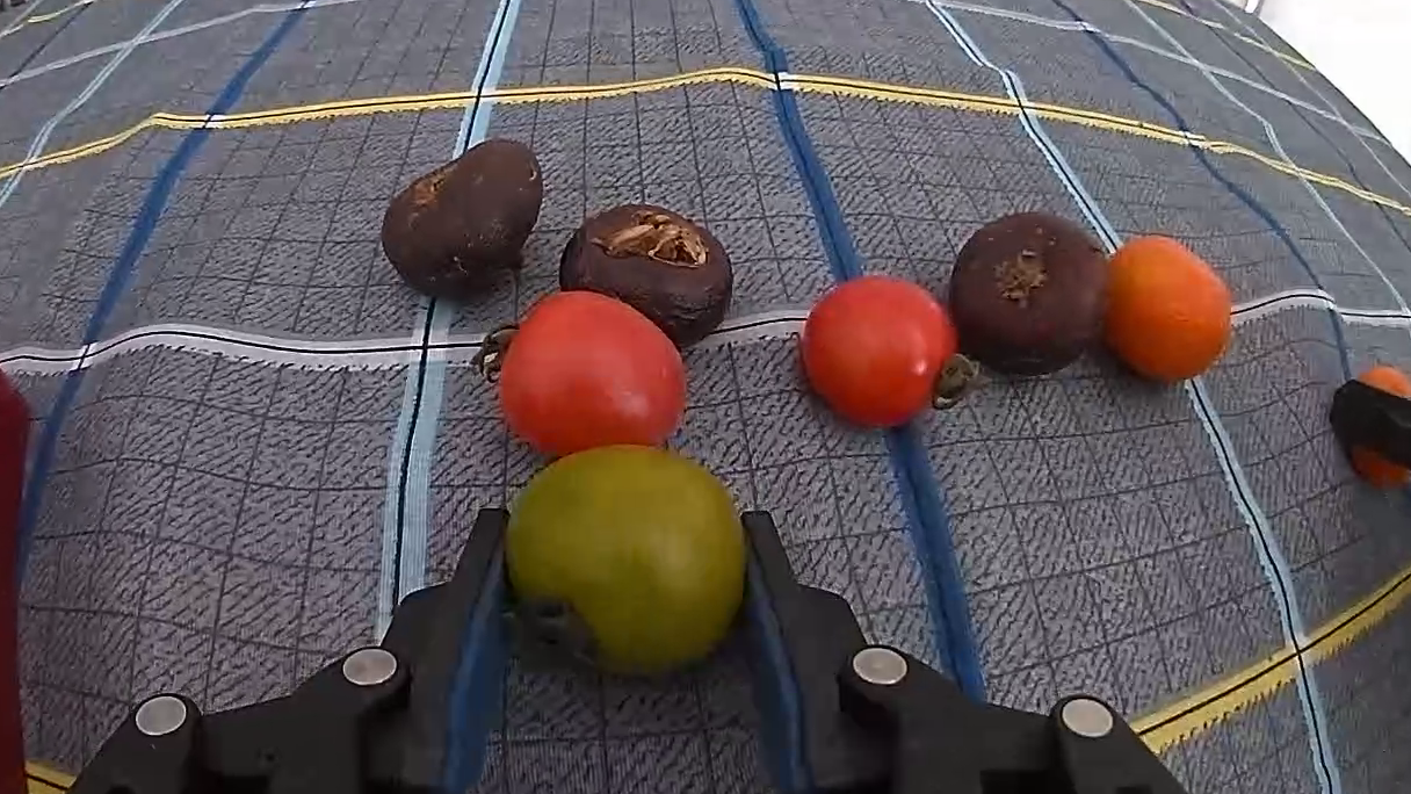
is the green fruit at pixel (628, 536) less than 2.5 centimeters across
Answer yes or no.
No.
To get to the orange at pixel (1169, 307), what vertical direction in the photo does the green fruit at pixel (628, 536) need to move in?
up
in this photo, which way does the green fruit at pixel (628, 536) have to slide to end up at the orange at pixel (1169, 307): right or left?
right
